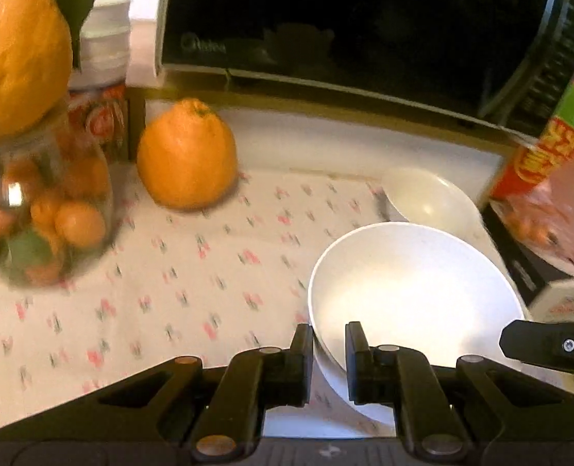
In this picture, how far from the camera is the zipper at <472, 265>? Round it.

not in frame

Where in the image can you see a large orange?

<187, 162>

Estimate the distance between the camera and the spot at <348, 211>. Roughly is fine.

407 mm

